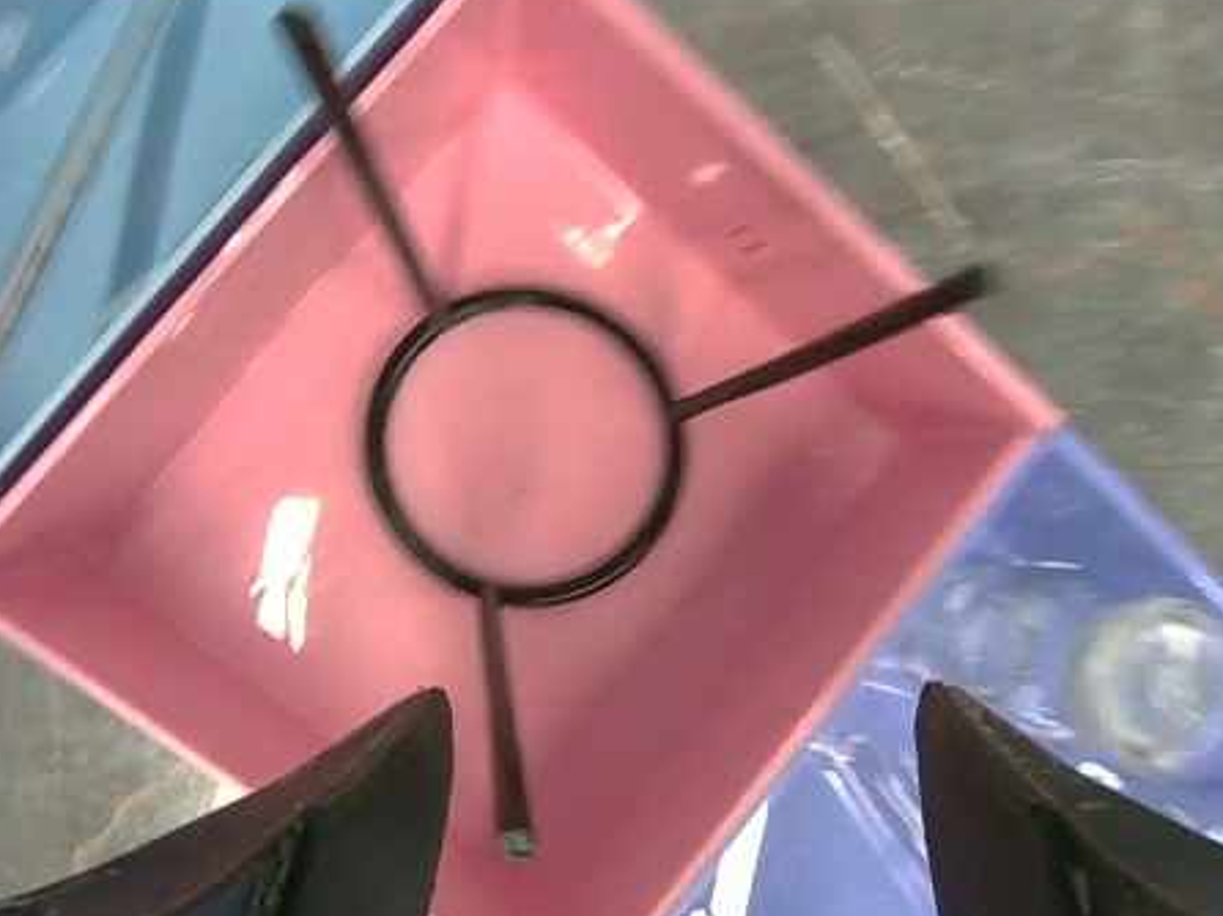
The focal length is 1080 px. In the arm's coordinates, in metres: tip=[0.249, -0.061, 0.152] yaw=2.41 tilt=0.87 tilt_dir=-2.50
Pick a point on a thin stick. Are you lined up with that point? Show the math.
Thin stick: pixel (969, 286)
Where the gripper would land if it went straight down: (573, 633)
Gap right in the picture ≈ 0.051 m
Gap up in the picture ≈ 0.065 m
Picture right, in the arm's axes = (cos(yaw), sin(yaw)) = (cos(2.41), sin(2.41)) = (-0.744, 0.668)
Picture up, in the arm's axes = (-sin(yaw), cos(yaw)) = (-0.668, -0.744)
Move = gap right × picture right + gap up × picture up = 0.051 × (-0.744, 0.668) + 0.065 × (-0.668, -0.744) = (-0.081, -0.014) m
Goal = tip + move = (0.249, -0.061) + (-0.081, -0.014) = (0.168, -0.075) m
Distance to move = √((-0.081)² + (-0.014)²) = 0.082 m
Lined up (within 0.02 m)? 0.082 ≥ 0.02, so no
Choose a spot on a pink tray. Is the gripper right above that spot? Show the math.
Pink tray: pixel (555, 143)
Where the gripper would land if it went straight down: (573, 633)
Gap right in the picture ≈ -0.005 m
Gap up in the picture ≈ 0.126 m
Picture right, in the arm's axes = (cos(yaw), sin(yaw)) = (cos(2.41), sin(2.41)) = (-0.744, 0.668)
Picture up, in the arm's axes = (-sin(yaw), cos(yaw)) = (-0.668, -0.744)
Move = gap right × picture right + gap up × picture up = -0.005 × (-0.744, 0.668) + 0.126 × (-0.668, -0.744) = (-0.080, -0.097) m
Goal = tip + move = (0.249, -0.061) + (-0.080, -0.097) = (0.169, -0.158) m
Distance to move = √((-0.080)² + (-0.097)²) = 0.126 m
Lined up (within 0.02 m)? 0.126 ≥ 0.02, so no
